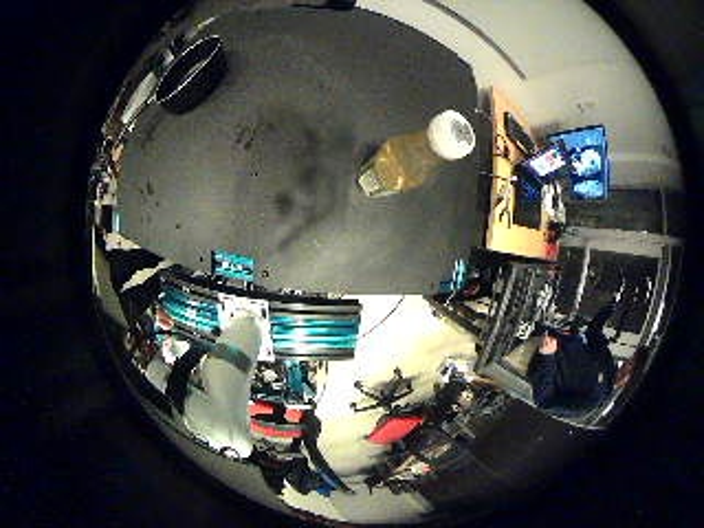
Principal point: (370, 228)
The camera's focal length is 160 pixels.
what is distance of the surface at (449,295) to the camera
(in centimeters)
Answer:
Its depth is about 123.1 centimeters.
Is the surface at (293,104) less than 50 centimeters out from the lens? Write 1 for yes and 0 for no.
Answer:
1
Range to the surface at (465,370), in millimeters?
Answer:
1516 millimeters from the camera.
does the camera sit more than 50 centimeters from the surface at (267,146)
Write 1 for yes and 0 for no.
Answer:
0
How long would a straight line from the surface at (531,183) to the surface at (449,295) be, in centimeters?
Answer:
98.9 centimeters
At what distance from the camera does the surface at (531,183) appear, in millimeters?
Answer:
Roughly 634 millimeters.
